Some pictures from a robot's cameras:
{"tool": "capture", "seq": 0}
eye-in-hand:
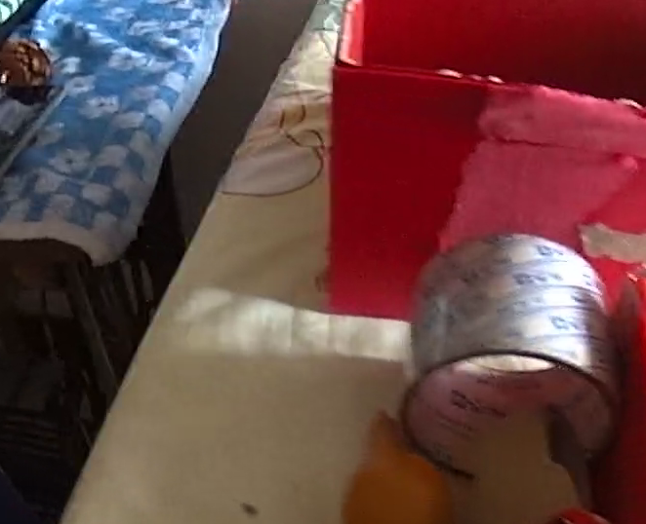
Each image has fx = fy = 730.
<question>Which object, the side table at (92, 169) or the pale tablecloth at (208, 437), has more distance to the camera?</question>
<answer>the side table</answer>
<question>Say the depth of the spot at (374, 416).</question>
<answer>~302 millimetres</answer>
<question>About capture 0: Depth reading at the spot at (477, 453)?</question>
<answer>~254 millimetres</answer>
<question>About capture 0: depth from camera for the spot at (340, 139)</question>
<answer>~283 millimetres</answer>
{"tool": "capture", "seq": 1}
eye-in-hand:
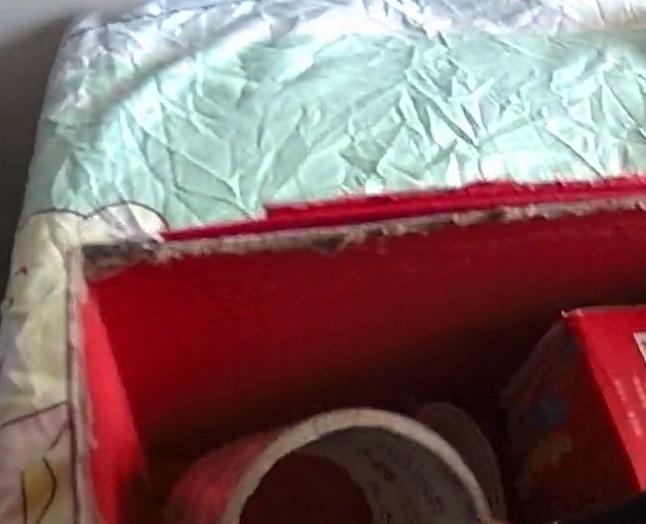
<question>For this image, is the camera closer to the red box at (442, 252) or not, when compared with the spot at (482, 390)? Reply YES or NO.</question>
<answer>YES</answer>
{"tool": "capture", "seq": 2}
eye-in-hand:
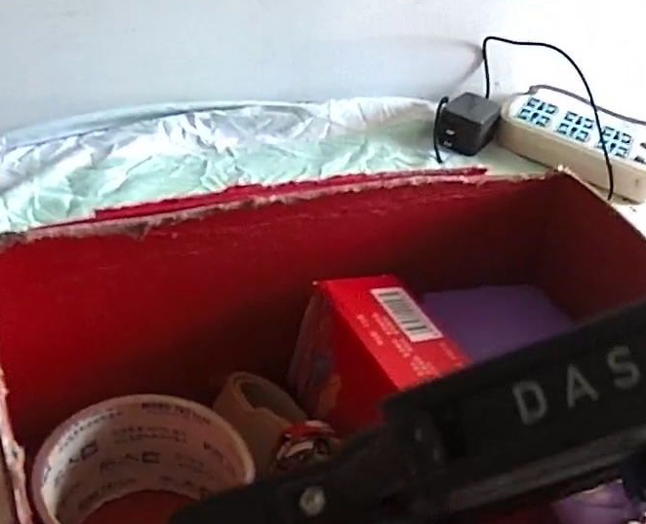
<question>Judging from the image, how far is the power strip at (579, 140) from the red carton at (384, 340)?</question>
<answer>~458 millimetres</answer>
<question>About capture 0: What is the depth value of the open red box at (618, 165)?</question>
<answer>~271 millimetres</answer>
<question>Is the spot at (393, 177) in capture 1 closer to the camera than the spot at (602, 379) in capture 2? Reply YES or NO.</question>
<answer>NO</answer>
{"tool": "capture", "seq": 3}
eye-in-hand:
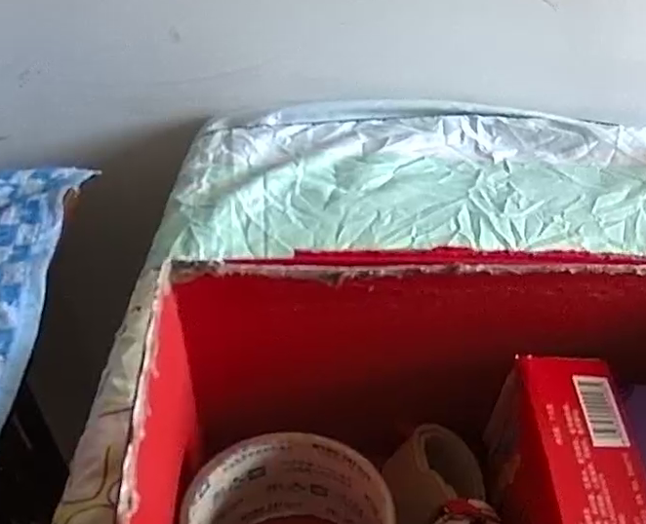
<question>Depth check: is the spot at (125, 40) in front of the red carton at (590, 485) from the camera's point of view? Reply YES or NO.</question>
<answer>NO</answer>
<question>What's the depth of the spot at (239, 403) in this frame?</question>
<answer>~328 millimetres</answer>
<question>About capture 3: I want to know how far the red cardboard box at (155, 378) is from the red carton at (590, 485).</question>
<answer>~165 millimetres</answer>
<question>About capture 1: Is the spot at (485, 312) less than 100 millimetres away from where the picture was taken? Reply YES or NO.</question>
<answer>NO</answer>
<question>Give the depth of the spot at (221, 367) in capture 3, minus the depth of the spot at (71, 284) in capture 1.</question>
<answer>150 millimetres</answer>
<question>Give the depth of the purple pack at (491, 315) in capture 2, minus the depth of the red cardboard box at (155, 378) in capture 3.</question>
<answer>118 millimetres</answer>
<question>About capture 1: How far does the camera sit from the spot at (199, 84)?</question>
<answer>~431 millimetres</answer>
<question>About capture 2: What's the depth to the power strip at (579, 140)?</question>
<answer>~669 millimetres</answer>
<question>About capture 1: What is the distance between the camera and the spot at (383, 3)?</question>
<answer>~495 millimetres</answer>
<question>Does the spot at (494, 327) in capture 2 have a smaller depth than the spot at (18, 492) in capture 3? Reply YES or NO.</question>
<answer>YES</answer>
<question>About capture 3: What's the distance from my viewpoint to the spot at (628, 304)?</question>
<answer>~289 millimetres</answer>
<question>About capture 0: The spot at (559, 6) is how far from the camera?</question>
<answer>~412 millimetres</answer>
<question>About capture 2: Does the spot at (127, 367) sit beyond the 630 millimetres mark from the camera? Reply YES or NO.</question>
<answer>NO</answer>
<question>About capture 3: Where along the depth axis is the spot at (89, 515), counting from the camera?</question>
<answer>~331 millimetres</answer>
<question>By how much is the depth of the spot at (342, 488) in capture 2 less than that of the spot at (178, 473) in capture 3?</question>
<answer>140 millimetres</answer>
